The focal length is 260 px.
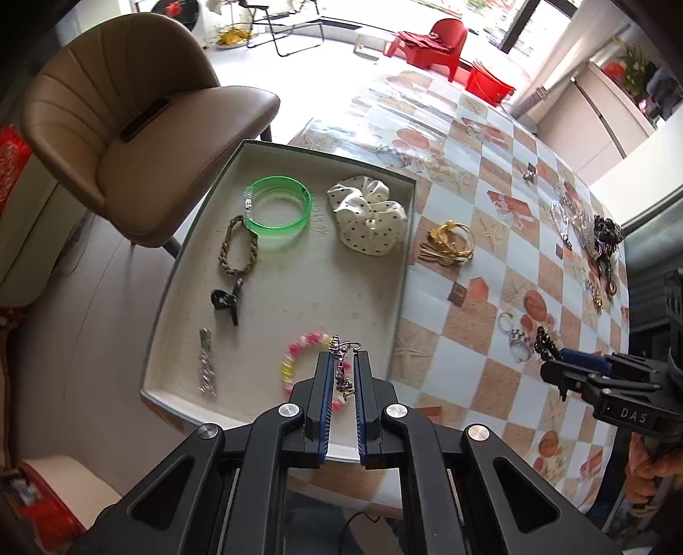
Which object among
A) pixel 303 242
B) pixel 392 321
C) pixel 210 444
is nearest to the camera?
pixel 210 444

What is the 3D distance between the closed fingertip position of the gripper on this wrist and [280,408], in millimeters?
55

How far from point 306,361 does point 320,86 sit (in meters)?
1.533

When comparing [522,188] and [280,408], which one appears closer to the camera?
[280,408]

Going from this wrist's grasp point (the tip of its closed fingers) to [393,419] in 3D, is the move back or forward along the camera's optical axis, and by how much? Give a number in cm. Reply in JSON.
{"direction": "back", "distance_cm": 5.6}

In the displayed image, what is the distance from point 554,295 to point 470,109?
1.259 ft

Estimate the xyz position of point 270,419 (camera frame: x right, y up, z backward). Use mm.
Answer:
(-23, -40, -74)

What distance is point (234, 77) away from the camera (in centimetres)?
111.4

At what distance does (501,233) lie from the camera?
1.033 ft

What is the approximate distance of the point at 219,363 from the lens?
21.8 centimetres

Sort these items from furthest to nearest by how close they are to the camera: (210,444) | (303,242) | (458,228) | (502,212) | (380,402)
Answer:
(502,212), (458,228), (303,242), (380,402), (210,444)

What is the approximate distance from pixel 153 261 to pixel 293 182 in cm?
82.3

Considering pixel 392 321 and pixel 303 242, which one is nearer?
pixel 392 321

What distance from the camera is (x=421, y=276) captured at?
278 millimetres

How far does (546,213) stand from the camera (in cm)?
35.0

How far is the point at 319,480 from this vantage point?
0.203m

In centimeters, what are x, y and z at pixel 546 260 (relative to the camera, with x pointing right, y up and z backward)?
(31.3, 5.0, -31.9)

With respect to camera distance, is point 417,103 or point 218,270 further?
point 417,103

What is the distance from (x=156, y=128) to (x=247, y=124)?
251 mm

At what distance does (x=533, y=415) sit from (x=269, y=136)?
2.797ft

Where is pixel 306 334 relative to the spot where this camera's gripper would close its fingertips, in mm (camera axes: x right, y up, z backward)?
(-35, -4, -108)

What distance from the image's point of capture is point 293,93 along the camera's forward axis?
1.105 meters

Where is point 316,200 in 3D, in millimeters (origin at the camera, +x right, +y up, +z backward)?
(-32, 101, -278)

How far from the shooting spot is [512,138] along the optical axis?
1.263ft

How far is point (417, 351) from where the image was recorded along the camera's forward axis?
0.254 meters

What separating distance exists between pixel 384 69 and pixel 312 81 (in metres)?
1.112

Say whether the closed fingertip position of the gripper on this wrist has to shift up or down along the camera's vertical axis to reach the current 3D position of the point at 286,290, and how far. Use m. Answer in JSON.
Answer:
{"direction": "up", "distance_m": 0.036}
